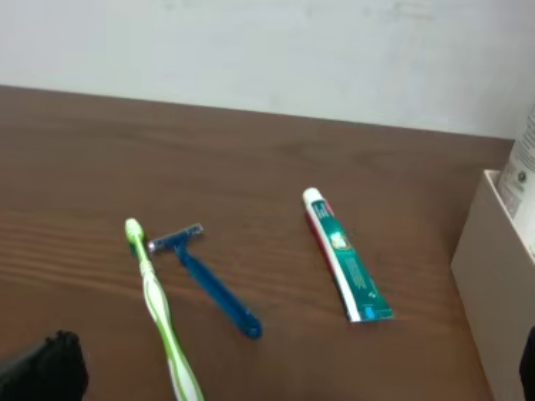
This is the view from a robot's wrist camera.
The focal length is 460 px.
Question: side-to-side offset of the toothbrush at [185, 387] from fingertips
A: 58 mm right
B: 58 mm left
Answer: B: 58 mm left

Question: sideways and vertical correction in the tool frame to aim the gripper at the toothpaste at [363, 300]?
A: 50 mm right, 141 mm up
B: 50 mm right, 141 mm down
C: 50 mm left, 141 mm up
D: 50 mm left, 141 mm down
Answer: B: 50 mm right, 141 mm down

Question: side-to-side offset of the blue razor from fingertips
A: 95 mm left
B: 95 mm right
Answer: A: 95 mm left

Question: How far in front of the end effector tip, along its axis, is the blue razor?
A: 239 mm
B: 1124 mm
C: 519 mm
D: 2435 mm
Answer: A: 239 mm

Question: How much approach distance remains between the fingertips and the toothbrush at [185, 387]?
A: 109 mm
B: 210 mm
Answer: A: 109 mm

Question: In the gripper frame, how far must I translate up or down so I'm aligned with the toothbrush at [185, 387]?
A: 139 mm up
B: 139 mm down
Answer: B: 139 mm down

